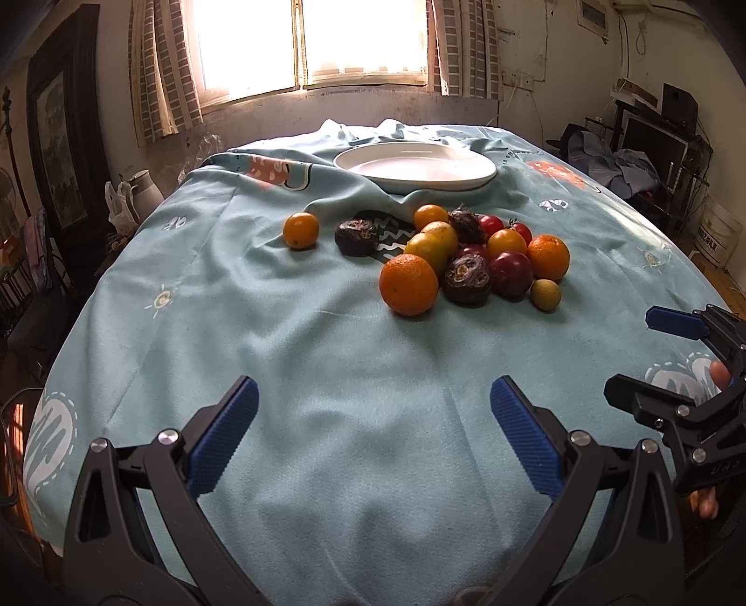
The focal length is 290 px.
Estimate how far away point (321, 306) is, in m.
0.219
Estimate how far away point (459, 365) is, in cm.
17.7
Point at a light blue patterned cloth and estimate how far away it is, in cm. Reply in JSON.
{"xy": [233, 327], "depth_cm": 20.8}
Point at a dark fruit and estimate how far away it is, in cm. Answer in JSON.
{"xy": [357, 238], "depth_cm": 26.5}
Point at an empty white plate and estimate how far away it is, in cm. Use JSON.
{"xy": [415, 167], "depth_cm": 45.4}
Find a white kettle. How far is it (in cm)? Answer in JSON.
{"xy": [142, 189], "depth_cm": 71.9}
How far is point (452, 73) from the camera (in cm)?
80.8
